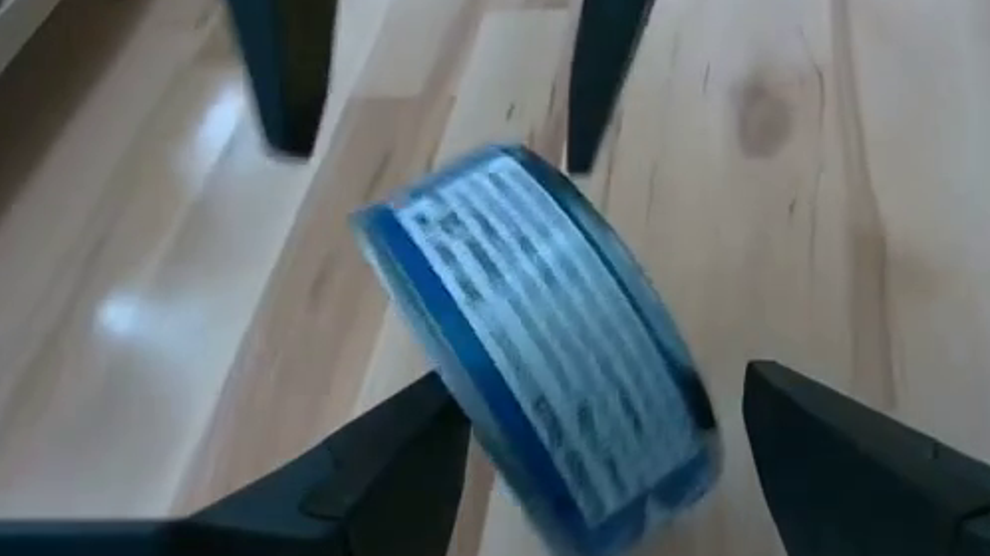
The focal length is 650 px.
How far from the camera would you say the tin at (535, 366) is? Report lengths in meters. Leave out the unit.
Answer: 0.090
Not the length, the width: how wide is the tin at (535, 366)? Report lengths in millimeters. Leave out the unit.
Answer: 33
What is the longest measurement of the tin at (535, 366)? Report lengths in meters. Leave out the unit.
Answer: 0.066
